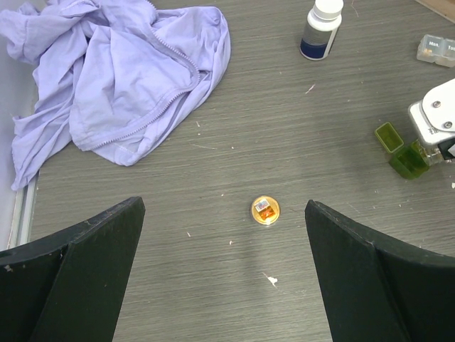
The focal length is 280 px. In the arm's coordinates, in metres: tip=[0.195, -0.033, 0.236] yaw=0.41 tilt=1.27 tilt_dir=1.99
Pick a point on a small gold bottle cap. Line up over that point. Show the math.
Small gold bottle cap: pixel (264, 206)
Spot straight below the gripper: (234, 251)
Offset right in the image: about 0.041 m
Offset up in the image: about 0.053 m
Image right, in the arm's axes = (cos(yaw), sin(yaw)) = (cos(0.41), sin(0.41)) = (0.917, 0.399)
Image up, in the arm's axes = (-sin(yaw), cos(yaw)) = (-0.399, 0.917)
Move = offset right * image right + offset up * image up = 0.041 * (0.917, 0.399) + 0.053 * (-0.399, 0.917) = (0.016, 0.065) m
New position = tip + move = (0.195, -0.033) + (0.016, 0.065) = (0.211, 0.032) m
Distance to move = sqrt(0.016^2 + 0.065^2) = 0.067 m
Lined up already (within 0.02 m)? 0.067 >= 0.02, so no
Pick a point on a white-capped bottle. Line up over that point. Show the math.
White-capped bottle: pixel (324, 17)
Spot straight below the gripper: (234, 251)
Offset right in the image: about 0.132 m
Offset up in the image: about 0.307 m
Image right, in the arm's axes = (cos(yaw), sin(yaw)) = (cos(0.41), sin(0.41)) = (0.917, 0.399)
Image up, in the arm's axes = (-sin(yaw), cos(yaw)) = (-0.399, 0.917)
Move = offset right * image right + offset up * image up = 0.132 * (0.917, 0.399) + 0.307 * (-0.399, 0.917) = (-0.001, 0.334) m
New position = tip + move = (0.195, -0.033) + (-0.001, 0.334) = (0.194, 0.301) m
Distance to move = sqrt((-0.001)^2 + 0.334^2) = 0.334 m
Lined up already (within 0.02 m)? 0.334 >= 0.02, so no
